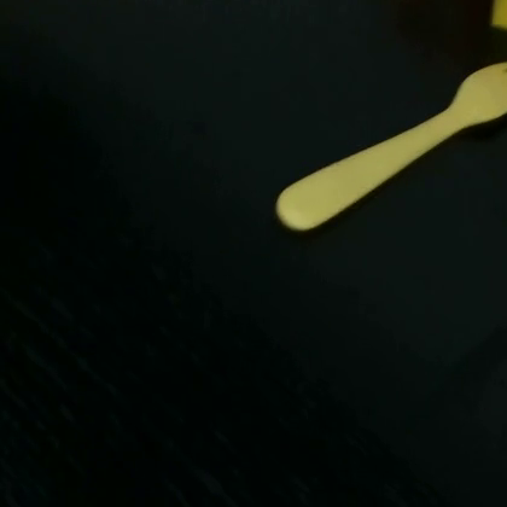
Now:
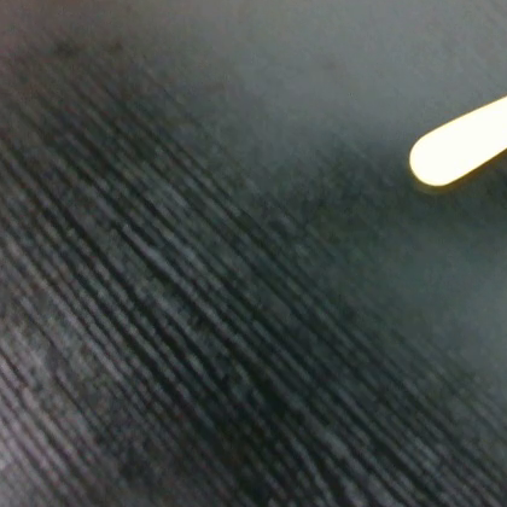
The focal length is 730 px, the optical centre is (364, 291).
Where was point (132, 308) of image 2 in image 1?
[0, 361]
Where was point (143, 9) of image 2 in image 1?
[10, 71]
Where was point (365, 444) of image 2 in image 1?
[239, 481]
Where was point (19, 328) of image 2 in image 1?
out of view
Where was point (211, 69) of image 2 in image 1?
[80, 127]
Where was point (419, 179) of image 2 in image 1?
[286, 224]
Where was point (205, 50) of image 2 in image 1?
[74, 109]
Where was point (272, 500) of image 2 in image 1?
out of view
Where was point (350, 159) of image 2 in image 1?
[220, 210]
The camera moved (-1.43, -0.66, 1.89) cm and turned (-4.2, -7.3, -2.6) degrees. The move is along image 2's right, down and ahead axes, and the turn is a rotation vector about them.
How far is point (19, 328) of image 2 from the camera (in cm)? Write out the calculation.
In image 1: out of view, so can't triangulate
Depth by eye: about 28.4 cm
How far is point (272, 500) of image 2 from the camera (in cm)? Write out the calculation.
In image 1: out of view, so can't triangulate
Depth by eye: about 27.1 cm
